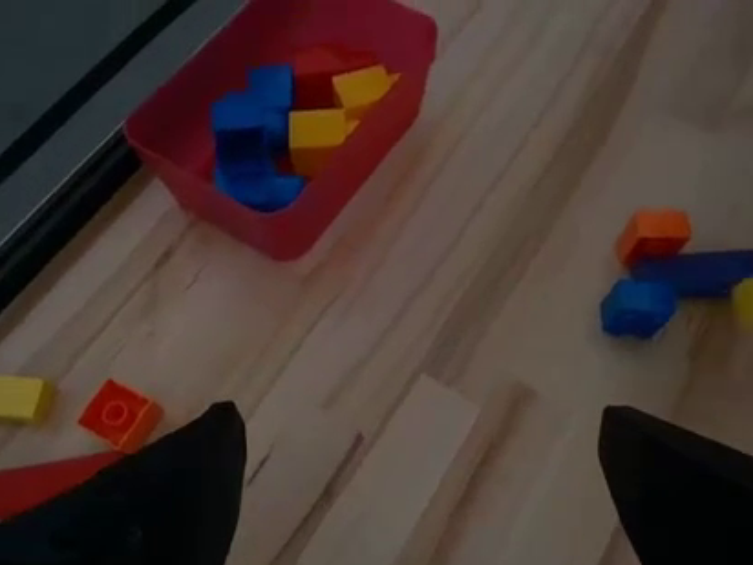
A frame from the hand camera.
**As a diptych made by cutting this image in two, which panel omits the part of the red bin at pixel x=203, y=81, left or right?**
right

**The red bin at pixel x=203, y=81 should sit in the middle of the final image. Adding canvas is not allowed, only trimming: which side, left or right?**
right

